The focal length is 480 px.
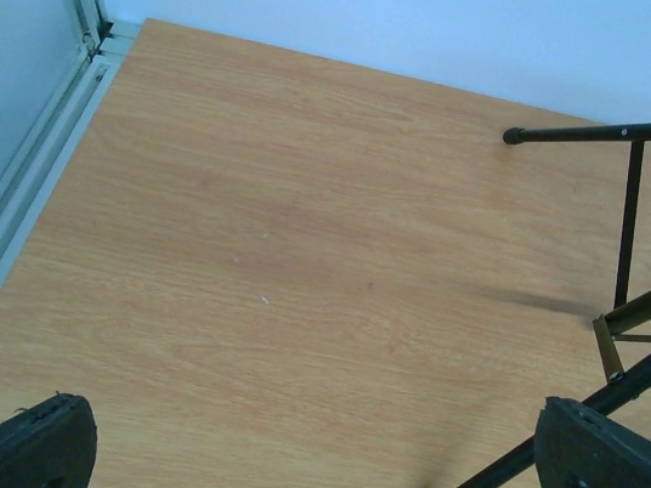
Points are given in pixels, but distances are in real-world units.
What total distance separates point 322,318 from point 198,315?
9.9 cm

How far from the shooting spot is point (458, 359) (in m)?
0.388

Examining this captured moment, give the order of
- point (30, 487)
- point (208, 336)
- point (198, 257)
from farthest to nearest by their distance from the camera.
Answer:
point (198, 257)
point (208, 336)
point (30, 487)

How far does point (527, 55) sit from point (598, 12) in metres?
0.070

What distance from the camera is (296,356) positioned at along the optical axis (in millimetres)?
367

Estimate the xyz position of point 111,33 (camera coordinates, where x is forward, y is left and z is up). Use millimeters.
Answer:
(533, 243, 238)

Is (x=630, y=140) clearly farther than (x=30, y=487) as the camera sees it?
Yes

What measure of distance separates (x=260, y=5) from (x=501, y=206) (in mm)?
324

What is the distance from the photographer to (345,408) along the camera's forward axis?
13.92 inches

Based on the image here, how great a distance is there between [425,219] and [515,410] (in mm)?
183

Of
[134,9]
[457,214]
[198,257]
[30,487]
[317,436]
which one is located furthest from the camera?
[134,9]

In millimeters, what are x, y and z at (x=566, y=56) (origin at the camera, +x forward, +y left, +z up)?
(503, -251, 195)

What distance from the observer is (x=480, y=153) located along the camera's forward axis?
508 millimetres

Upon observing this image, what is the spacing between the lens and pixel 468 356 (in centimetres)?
39.2

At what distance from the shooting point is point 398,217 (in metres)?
0.449

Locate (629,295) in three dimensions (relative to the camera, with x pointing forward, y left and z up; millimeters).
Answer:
(450, -285, -49)

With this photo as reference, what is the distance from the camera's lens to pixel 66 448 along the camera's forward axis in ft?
0.275

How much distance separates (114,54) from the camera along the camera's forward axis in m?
0.520

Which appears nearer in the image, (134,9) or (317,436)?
(317,436)

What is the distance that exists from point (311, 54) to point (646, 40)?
0.337 metres

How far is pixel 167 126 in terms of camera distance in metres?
0.455

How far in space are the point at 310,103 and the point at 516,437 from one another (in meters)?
0.365

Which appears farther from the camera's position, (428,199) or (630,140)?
(428,199)
